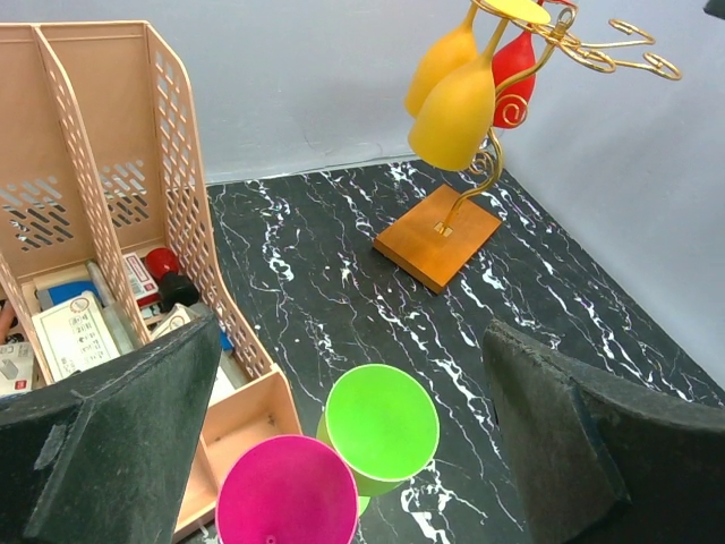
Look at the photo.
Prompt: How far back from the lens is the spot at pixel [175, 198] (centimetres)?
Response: 46.4 centimetres

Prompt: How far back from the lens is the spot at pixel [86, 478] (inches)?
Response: 3.0 inches

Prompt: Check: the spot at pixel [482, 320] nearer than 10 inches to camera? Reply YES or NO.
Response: NO

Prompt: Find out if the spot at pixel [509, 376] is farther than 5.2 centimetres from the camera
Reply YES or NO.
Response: YES

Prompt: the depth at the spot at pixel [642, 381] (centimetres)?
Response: 61.8 centimetres

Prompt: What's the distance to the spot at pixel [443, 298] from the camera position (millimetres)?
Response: 627 millimetres

